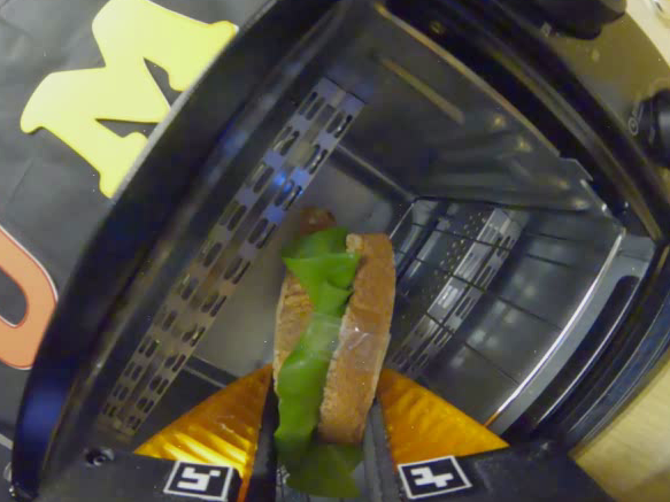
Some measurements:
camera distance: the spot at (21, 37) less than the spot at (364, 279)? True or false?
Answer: false
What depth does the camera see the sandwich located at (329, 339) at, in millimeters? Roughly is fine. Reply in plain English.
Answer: The sandwich located at (329, 339) appears at a camera distance of 110 mm.
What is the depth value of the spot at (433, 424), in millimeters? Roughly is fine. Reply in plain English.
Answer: The estimated depth of the spot at (433, 424) from the camera is 94 mm.
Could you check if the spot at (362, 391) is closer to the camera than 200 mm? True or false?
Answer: true
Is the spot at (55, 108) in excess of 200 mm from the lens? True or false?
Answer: true
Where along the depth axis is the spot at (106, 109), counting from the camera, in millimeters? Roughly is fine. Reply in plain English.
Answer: Measured from the camera, the spot at (106, 109) is 457 mm away.
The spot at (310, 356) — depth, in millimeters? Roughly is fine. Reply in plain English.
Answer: The estimated depth of the spot at (310, 356) from the camera is 109 mm.
